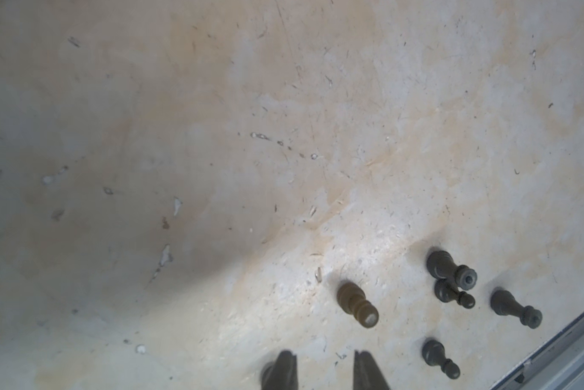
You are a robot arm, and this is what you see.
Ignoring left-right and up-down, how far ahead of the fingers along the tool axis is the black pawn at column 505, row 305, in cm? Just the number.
8.0
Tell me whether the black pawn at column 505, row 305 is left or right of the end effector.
right
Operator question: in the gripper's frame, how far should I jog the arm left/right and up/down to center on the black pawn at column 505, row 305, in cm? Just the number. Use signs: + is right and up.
13.0, -6.4
